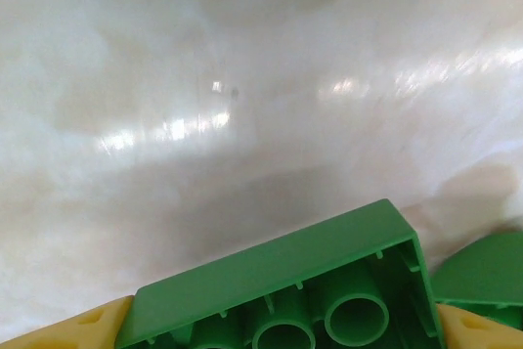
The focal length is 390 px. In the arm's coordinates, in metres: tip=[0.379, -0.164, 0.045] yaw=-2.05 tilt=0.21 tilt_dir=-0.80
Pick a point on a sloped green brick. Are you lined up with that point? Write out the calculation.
Sloped green brick: at (507, 277)
Where the gripper would land: (284, 327)
Offset right in the picture: about 0.063 m
Offset up in the picture: about 0.007 m
Picture right, in the arm's axes = (cos(yaw), sin(yaw)) = (cos(-2.05), sin(-2.05)) = (-0.461, -0.887)
Picture up, in the arm's axes = (-sin(yaw), cos(yaw)) = (0.887, -0.461)
Move = offset right * picture right + offset up * picture up = 0.063 * (-0.461, -0.887) + 0.007 * (0.887, -0.461) = (-0.023, -0.059) m
New position = tip + move = (0.379, -0.164) + (-0.023, -0.059) = (0.356, -0.223) m
Distance to move = sqrt((-0.023)^2 + (-0.059)^2) = 0.063 m
Lined up (within 0.02 m)? 0.063 >= 0.02, so no
